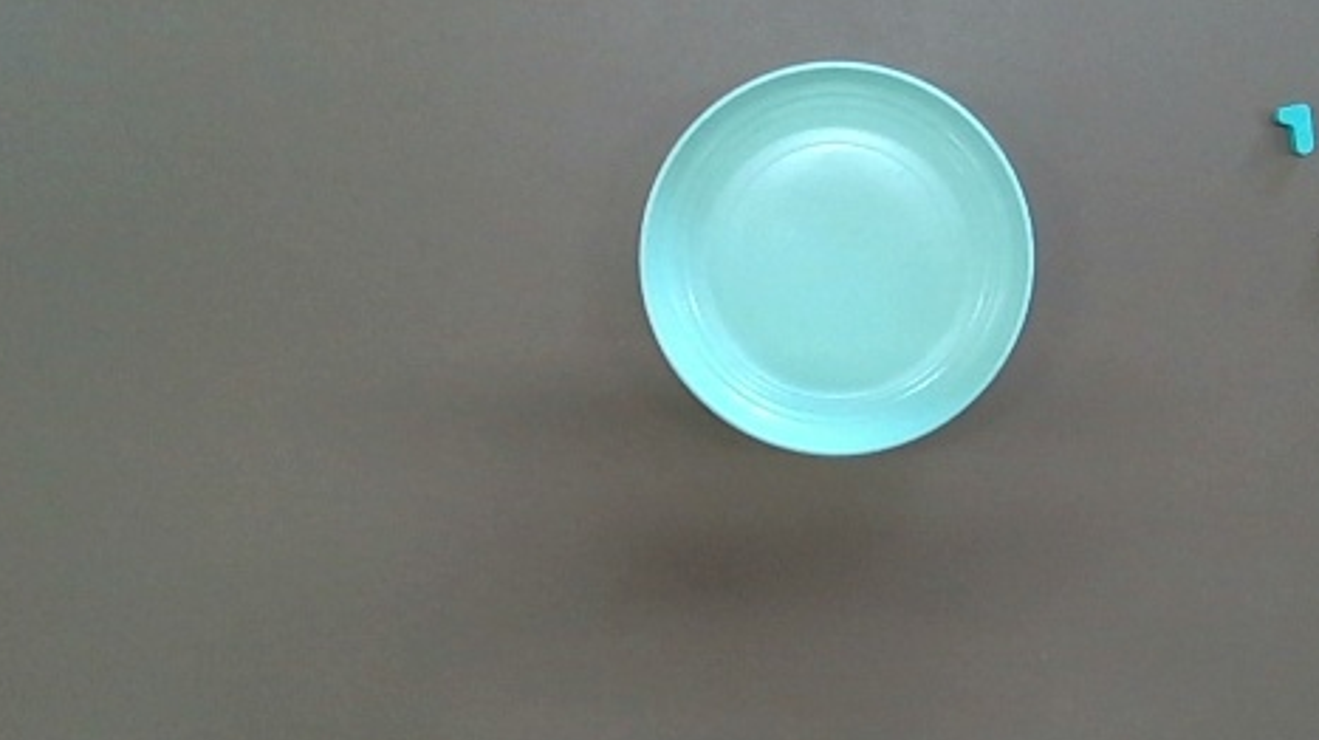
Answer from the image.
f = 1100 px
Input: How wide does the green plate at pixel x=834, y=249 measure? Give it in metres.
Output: 0.195 m
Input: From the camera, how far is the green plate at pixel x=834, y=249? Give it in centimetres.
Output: 56.8 cm
